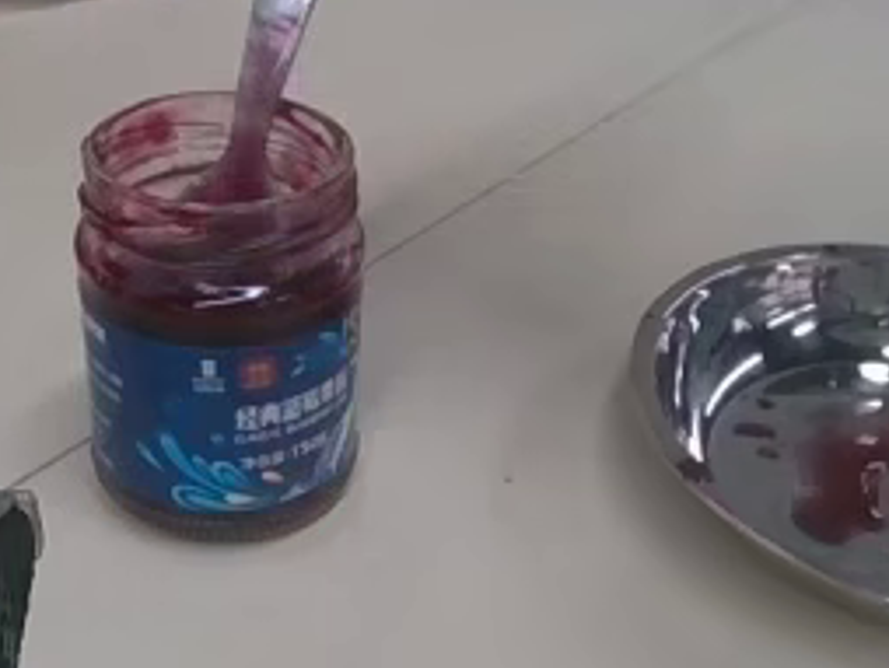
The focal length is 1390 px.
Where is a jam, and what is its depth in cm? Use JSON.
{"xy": [218, 299], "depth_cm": 25.8}
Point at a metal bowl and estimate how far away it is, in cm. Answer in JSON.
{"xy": [848, 400], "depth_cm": 34.3}
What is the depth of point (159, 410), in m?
0.274
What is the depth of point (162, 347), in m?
0.264
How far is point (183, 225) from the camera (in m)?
0.252
